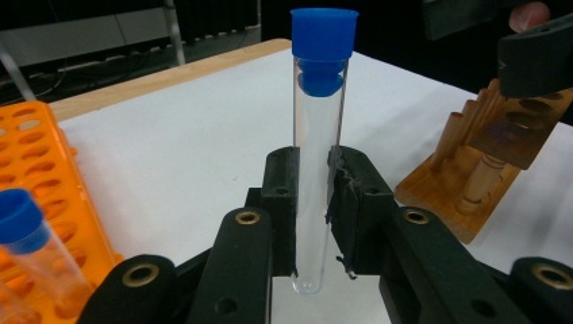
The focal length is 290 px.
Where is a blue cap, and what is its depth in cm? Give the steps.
Location: (323, 24)
Edges: (292, 34), (354, 34)
Size in the image = 354 - 292 = 62 px
Actual size ≈ 1.3 cm
Depth = focal length * actual size / size in the image = 290 * 1.3 / 62 = 6.1 cm
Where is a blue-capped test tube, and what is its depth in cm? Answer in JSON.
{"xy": [34, 246], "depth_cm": 10.2}
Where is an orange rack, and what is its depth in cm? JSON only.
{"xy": [38, 168], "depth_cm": 20.3}
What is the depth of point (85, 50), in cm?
141.3
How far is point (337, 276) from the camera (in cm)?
20.1
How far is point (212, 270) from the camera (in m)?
0.055
